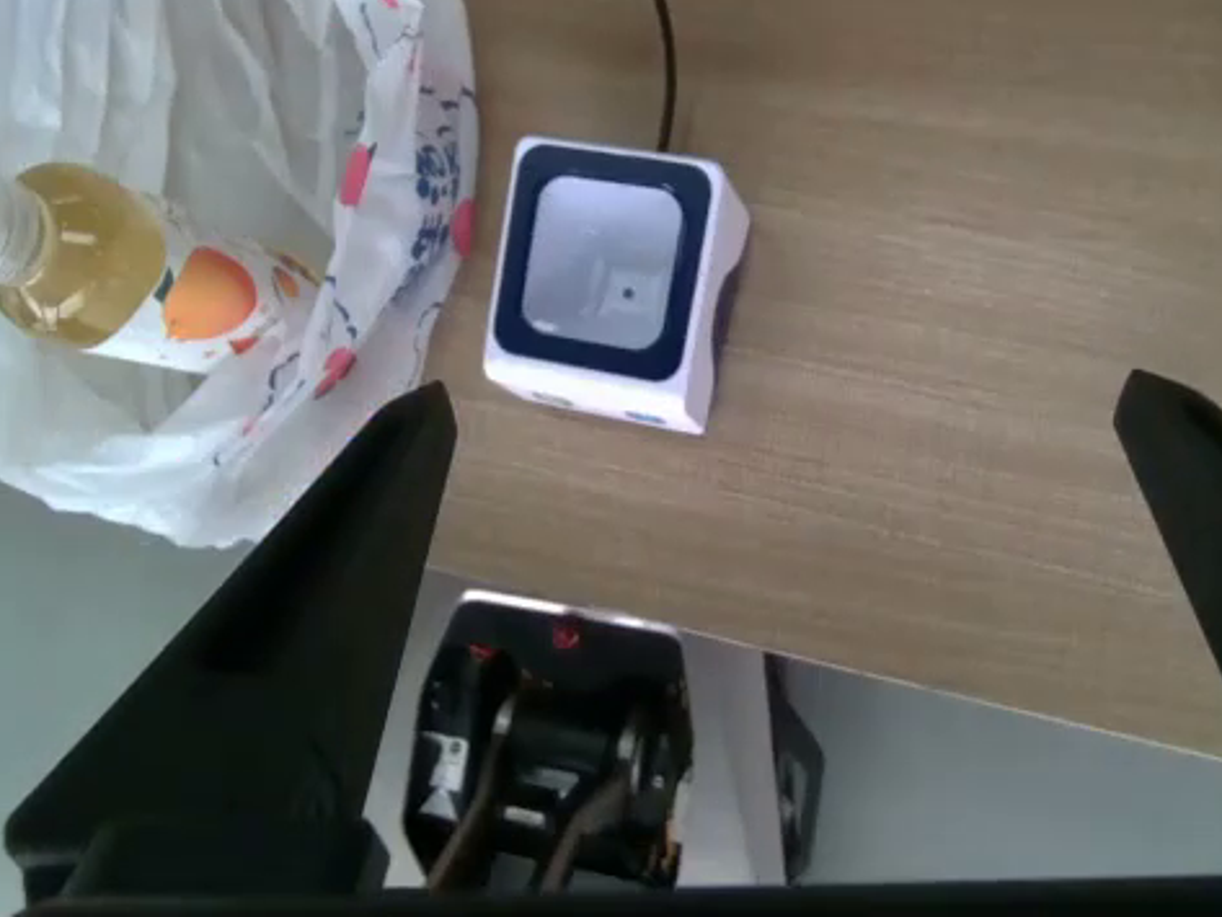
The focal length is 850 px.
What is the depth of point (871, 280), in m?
0.394
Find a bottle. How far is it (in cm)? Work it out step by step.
Location: (83, 254)
Opposite edges: (57, 339), (123, 190)
Span in the image = sqrt((123 - 57)**2 + (339 - 190)**2) = 163 px
Real span ~ 6.1 cm
Depth = focal length * real span / span in the image = 850 * 6.1 / 163 = 31.8 cm
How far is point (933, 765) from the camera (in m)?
1.077
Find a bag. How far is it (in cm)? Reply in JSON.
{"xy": [267, 102], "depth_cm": 45.1}
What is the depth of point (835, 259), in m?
0.398
